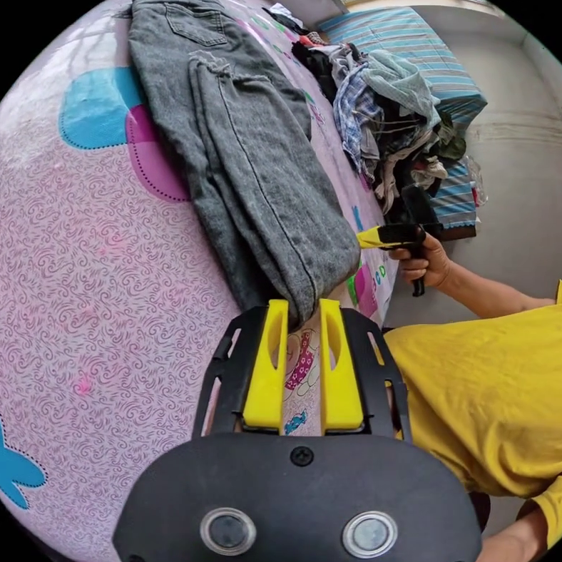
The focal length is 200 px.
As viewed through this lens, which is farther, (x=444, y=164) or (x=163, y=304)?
(x=444, y=164)

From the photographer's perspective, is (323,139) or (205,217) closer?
(205,217)

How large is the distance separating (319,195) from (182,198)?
0.549 ft

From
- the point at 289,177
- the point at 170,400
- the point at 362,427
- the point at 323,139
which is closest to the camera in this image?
the point at 362,427

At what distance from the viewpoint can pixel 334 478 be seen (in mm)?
34

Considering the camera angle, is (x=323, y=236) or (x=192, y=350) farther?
(x=323, y=236)

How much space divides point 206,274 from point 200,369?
3.09 inches

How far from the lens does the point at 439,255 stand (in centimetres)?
27.4

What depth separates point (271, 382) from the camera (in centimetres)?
7.1

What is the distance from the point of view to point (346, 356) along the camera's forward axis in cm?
8.0

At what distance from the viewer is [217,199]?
0.526 feet

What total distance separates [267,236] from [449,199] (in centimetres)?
175.6

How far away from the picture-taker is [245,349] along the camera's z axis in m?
0.085

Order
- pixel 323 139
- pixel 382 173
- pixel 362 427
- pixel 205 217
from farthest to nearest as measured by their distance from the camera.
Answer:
pixel 382 173
pixel 323 139
pixel 205 217
pixel 362 427

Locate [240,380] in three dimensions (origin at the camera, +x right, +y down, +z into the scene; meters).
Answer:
(-0.016, 0.038, 0.071)

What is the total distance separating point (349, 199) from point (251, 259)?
40.9 centimetres

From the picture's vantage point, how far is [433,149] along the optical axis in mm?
813

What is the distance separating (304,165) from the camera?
0.752ft

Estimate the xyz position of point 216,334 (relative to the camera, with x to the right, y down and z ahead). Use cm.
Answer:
(-5.5, 4.4, 16.1)

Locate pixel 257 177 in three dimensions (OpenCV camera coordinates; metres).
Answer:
(-0.021, -0.090, 0.163)

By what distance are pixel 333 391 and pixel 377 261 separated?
60.9cm

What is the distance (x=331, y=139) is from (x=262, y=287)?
0.522 meters

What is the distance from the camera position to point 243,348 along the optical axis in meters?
0.086
